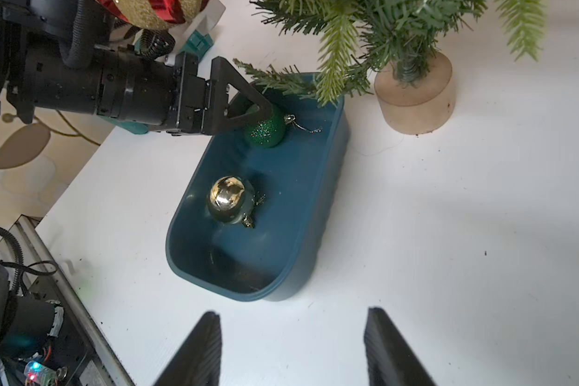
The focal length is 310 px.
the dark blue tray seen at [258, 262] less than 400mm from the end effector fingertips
yes
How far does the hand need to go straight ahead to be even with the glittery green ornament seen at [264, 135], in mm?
Around 317mm to go.
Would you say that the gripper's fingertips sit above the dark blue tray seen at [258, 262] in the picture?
No.
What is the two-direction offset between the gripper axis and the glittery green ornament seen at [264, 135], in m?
Move the gripper 0.031m to the left and 0.078m down.
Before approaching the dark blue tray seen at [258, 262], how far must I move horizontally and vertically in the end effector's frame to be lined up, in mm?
The alignment correction needed for the dark blue tray seen at [258, 262] in the gripper's frame is 33mm to the left and 175mm down.
